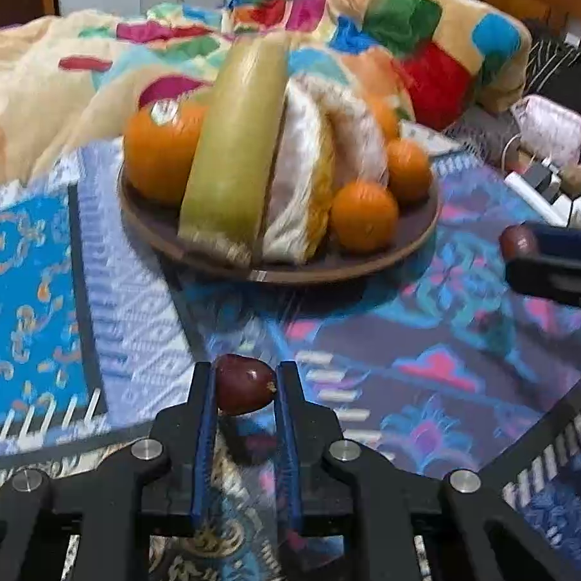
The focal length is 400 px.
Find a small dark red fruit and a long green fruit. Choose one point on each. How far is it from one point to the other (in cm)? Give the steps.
Small dark red fruit: at (244, 383), depth: about 11.5 cm
Long green fruit: at (226, 189), depth: about 15.4 cm
Difference in the image plane: about 6.6 cm
Depth difference = 15.4 - 11.5 = 3.9 cm
Distance = sqrt(difference in the image plane^2 + depth difference^2) = sqrt(6.6^2 + 3.9^2) = 7.7 cm
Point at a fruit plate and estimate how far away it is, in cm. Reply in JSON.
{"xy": [155, 224], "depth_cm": 19.7}
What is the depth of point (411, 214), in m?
0.210
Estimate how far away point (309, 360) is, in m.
0.162
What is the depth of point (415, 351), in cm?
16.3
